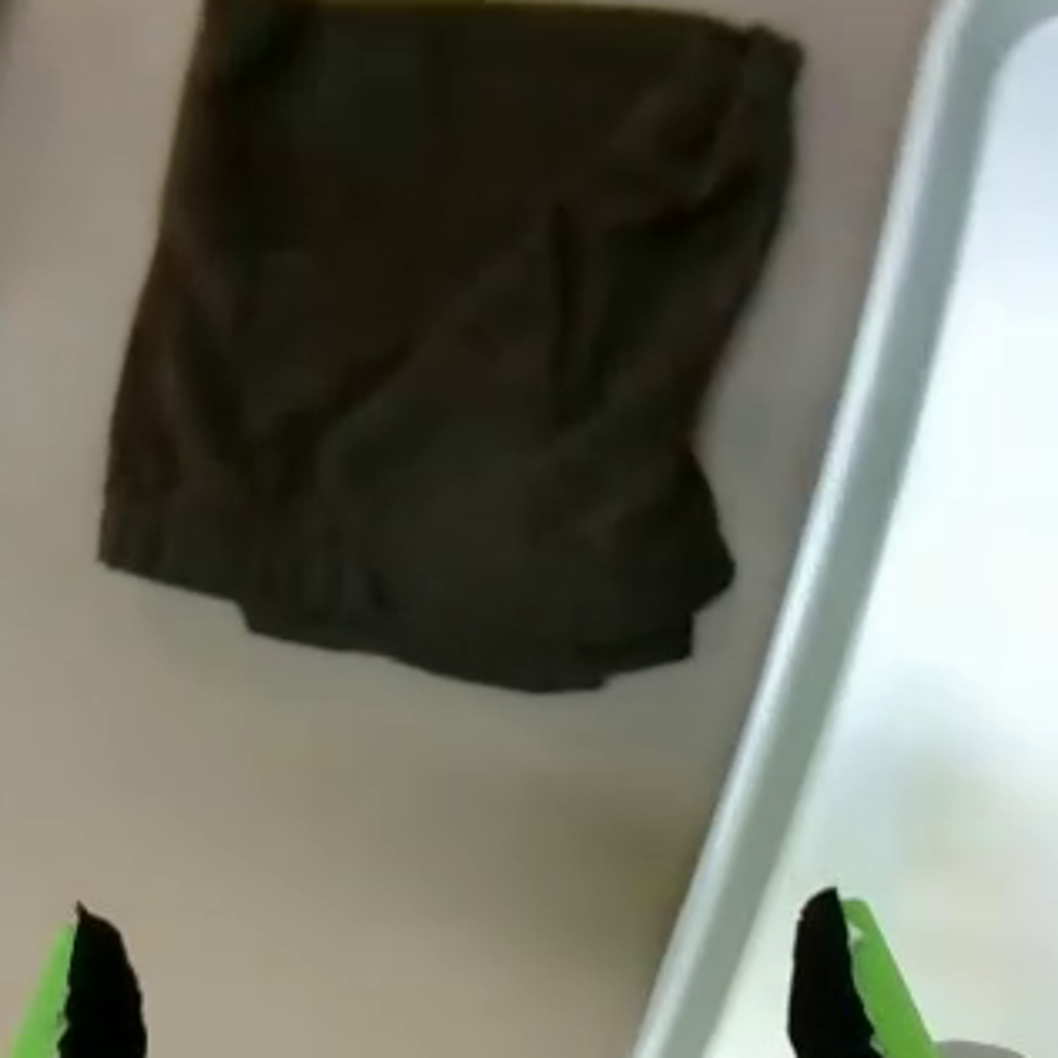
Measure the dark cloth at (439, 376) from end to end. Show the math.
True size ≈ 16.6 cm
Opposite edges: (396, 661), (498, 0)
Apparent size = √((498 - 396)² + (661 - 0)²) = 669 px
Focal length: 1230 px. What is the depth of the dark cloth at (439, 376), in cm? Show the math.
Distance = focal length · true size / apparent size = 1230 · 16.6 / 669 = 30.5 cm
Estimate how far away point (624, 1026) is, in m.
0.287
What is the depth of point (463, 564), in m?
0.280
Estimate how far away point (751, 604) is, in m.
0.274
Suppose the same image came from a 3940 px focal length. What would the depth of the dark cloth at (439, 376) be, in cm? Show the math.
Distance = focal length · true size / apparent size = 3940 · 16.6 / 669 = 97.8 cm
